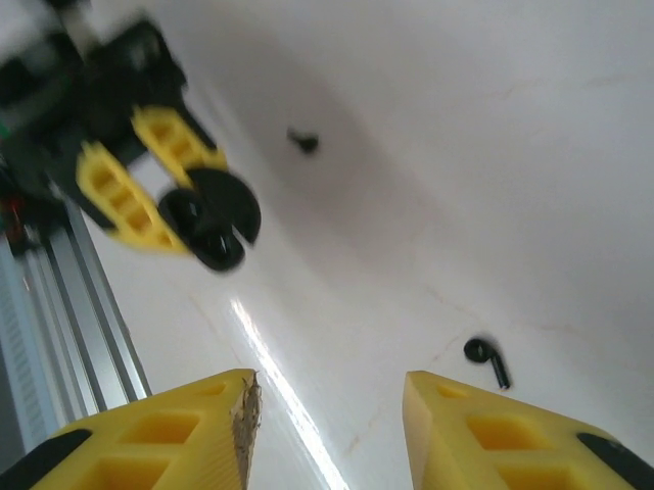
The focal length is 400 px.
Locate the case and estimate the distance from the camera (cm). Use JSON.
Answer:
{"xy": [209, 219], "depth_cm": 18.2}

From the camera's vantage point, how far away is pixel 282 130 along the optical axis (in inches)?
13.54

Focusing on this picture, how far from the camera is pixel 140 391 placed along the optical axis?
1.048 feet

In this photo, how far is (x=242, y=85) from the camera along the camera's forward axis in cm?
37.7

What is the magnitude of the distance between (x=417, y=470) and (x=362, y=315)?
7.52 inches

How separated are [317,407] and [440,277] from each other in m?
0.12

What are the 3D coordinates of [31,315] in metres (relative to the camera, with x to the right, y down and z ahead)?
(-0.287, 0.071, 0.389)

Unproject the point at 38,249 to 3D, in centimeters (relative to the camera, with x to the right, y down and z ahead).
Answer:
(-29.7, 0.6, 41.3)

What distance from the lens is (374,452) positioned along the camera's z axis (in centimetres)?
24.5

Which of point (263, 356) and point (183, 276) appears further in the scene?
point (183, 276)

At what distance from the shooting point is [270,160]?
339mm

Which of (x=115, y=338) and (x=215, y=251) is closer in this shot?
(x=215, y=251)

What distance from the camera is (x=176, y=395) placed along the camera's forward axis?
7.6cm

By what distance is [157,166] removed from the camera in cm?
38.4

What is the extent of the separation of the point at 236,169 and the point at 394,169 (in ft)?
0.46

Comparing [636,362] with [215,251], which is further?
[636,362]

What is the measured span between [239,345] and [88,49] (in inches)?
8.17

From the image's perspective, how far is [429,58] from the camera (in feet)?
1.03
